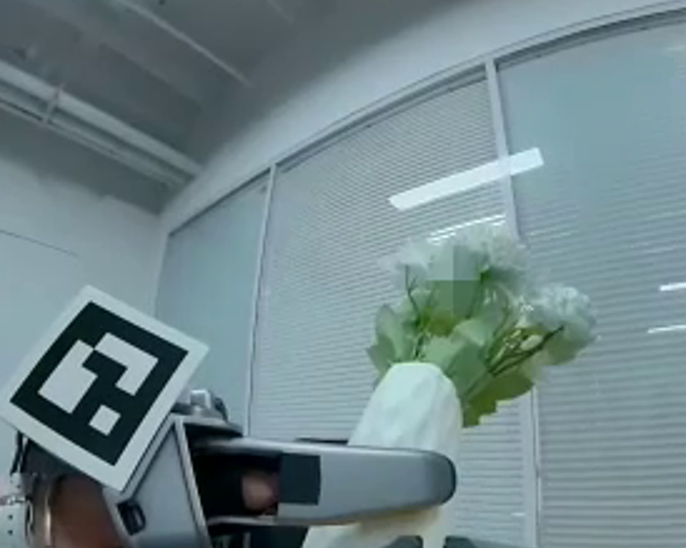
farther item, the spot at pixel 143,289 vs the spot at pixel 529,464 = The spot at pixel 143,289
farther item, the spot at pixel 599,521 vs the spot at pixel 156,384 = The spot at pixel 599,521
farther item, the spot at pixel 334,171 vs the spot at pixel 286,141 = The spot at pixel 286,141
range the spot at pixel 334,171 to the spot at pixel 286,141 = 45 centimeters
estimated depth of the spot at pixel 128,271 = 239 centimeters
